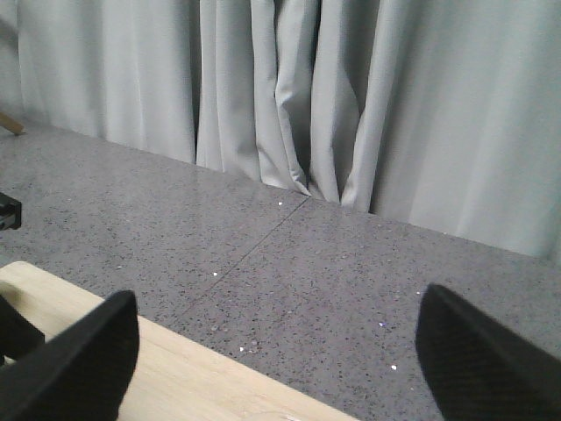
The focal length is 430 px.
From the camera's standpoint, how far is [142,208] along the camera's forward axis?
0.54m

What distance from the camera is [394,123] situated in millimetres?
550

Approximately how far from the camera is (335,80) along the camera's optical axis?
1.688 feet

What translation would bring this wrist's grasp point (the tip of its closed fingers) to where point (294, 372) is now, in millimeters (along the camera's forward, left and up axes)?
(207, -7, -97)

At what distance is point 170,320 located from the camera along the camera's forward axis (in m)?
0.36

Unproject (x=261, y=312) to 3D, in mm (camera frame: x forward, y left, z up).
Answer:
(382, 20, -99)

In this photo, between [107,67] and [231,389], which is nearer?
[231,389]

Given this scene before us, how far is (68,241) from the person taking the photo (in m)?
0.46

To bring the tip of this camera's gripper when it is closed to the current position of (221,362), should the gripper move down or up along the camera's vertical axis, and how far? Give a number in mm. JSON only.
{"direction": "down", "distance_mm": 82}

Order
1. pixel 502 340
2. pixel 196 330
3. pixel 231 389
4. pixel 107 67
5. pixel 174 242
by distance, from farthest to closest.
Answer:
1. pixel 107 67
2. pixel 174 242
3. pixel 196 330
4. pixel 231 389
5. pixel 502 340

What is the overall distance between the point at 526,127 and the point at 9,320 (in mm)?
494

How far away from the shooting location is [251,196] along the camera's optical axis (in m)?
0.60

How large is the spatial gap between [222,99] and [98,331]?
0.54 meters

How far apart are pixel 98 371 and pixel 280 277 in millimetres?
347

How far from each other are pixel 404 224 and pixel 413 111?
145 mm

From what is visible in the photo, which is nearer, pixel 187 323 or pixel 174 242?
pixel 187 323

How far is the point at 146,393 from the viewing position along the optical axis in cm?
27.6

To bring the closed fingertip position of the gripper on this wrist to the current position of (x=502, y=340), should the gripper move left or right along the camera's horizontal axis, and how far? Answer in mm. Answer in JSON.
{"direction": "right", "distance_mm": 42}

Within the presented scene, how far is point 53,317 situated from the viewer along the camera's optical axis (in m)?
0.33

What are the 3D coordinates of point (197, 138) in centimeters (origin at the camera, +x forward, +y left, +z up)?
(67.6, 13.6, 9.9)

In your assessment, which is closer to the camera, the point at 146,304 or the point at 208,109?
the point at 146,304

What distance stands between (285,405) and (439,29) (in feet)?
1.45

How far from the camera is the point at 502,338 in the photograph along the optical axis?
0.281 feet

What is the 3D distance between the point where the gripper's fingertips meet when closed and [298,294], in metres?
0.30

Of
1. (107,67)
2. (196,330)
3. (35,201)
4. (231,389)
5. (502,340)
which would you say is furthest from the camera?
(107,67)

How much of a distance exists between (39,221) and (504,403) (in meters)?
0.52

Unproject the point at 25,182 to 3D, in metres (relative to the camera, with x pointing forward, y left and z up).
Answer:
(0.577, 0.344, 0.025)
